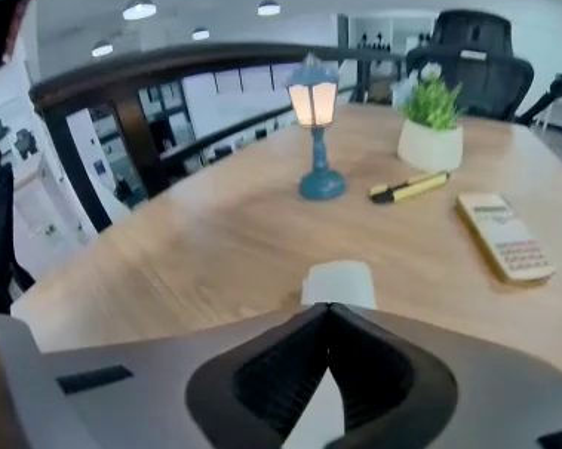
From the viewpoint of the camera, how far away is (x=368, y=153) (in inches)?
16.83

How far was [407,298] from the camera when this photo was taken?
177mm

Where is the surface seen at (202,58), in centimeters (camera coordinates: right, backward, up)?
(-21.2, -46.1, 39.1)

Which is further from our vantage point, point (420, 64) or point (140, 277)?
point (420, 64)

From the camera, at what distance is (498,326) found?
0.13 meters

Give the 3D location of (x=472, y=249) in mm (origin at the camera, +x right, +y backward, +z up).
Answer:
(208, -191, -35)

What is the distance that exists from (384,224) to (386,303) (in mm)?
110

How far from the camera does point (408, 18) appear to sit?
3.58 meters

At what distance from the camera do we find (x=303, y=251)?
0.826 feet

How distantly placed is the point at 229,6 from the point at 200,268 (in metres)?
7.13

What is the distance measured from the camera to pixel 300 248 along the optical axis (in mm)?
256

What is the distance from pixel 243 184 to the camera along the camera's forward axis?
40.2 centimetres

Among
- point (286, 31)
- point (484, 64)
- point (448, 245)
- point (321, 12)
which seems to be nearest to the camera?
point (448, 245)

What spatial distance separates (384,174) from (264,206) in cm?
21.2

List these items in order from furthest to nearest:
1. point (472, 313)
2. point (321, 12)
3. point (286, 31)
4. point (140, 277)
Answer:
point (286, 31) → point (321, 12) → point (140, 277) → point (472, 313)

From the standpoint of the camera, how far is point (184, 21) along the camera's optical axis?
4500 mm

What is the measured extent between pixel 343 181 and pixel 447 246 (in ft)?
0.57

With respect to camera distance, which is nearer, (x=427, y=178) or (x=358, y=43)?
(x=427, y=178)

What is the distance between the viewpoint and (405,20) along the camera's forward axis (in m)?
3.65

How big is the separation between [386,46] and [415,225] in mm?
6826

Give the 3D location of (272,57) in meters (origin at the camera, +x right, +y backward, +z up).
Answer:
(-0.054, -0.617, 0.539)

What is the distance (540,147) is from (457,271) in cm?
61.7

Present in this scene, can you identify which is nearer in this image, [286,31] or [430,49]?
[430,49]
